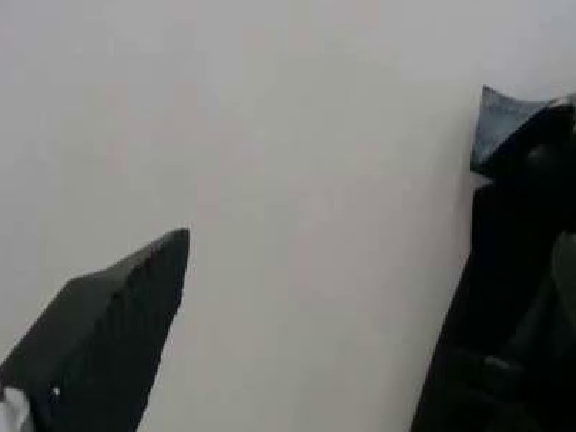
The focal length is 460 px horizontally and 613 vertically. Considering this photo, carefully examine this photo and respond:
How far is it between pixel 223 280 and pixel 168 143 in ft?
0.39

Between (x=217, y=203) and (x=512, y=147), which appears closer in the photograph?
(x=512, y=147)

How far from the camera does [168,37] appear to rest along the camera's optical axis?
0.47 meters

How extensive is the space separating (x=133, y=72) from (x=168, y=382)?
0.823 feet

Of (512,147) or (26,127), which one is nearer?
(512,147)

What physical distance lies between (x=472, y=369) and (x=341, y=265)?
0.525ft

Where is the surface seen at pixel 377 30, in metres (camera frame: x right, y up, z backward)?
(0.091, 0.139, -0.463)

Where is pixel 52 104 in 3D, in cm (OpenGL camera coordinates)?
(-23.3, 8.2, -48.8)

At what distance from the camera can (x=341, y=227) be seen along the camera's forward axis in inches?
19.32

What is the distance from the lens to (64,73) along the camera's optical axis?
483mm

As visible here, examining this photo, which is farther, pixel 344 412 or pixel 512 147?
pixel 344 412

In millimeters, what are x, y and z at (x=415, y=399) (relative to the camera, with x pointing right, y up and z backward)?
(148, -159, -512)

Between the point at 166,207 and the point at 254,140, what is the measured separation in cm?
10.7

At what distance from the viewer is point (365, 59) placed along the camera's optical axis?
46.7cm

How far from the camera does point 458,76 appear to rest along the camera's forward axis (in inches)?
18.28

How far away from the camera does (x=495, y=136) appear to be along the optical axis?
1.431ft

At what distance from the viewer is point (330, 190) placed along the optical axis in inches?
19.14

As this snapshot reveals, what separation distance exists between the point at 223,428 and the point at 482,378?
11.43 inches

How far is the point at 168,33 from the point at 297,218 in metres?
0.19

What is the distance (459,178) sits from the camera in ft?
1.57

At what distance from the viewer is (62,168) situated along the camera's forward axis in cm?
49.6
